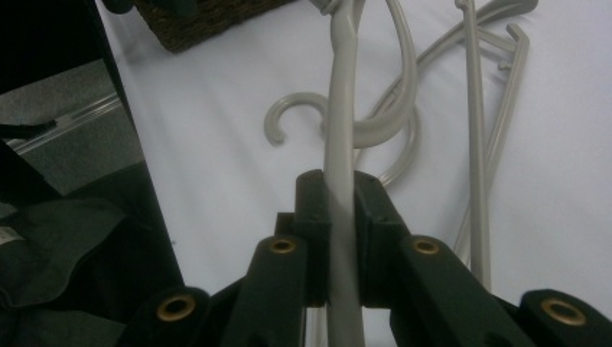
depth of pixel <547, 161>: 0.235 meters
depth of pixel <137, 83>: 0.335 meters
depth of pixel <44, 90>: 1.280 meters
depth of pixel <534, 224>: 0.214 meters
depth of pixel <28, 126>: 1.159 meters
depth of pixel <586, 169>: 0.228 meters
